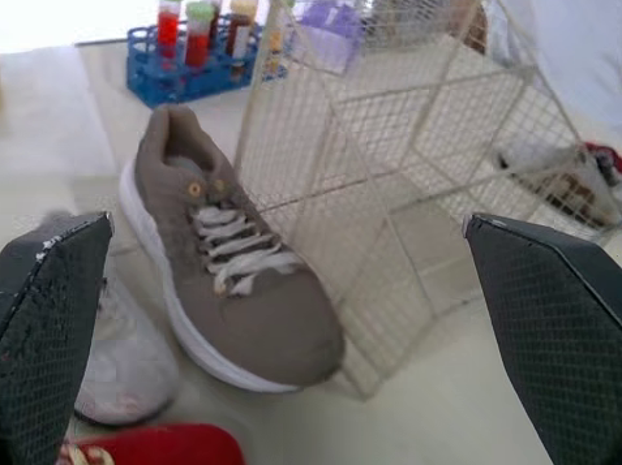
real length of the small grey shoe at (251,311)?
About 0.216 m

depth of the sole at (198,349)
About 0.342 m

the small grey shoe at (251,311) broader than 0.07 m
Yep

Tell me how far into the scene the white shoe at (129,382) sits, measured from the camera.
About 0.314 m

